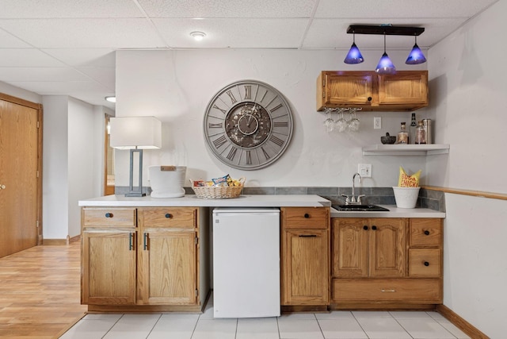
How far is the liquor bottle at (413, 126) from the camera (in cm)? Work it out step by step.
Edge pixels: (414, 112), (411, 143)
Actual size: about 29.9 cm
Size in pixels = sqrt((414 - 411)^2 + (143 - 112)^2) = 31 px
Focal length: about 310 px
Distance from the camera = focal length * actual size / size in pixels = 310 * 29.9 / 31 = 299.0 cm
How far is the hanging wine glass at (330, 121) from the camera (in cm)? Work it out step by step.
Edge pixels: (326, 109), (331, 131)
Actual size: about 20.8 cm
Size in pixels = sqrt((331 - 326)^2 + (131 - 109)^2) = 23 px
Distance from the camera = focal length * actual size / size in pixels = 310 * 20.8 / 23 = 280.3 cm
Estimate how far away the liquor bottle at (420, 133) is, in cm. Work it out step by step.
Edge pixels: (420, 120), (420, 144)
Actual size: about 20.7 cm
Size in pixels = 144 - 120 = 24 px
Distance from the camera = focal length * actual size / size in pixels = 310 * 20.7 / 24 = 267.4 cm
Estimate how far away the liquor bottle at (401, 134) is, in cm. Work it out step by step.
Edge pixels: (402, 121), (402, 143)
Actual size: about 19.6 cm
Size in pixels = 143 - 121 = 22 px
Distance from the camera = focal length * actual size / size in pixels = 310 * 19.6 / 22 = 276.2 cm
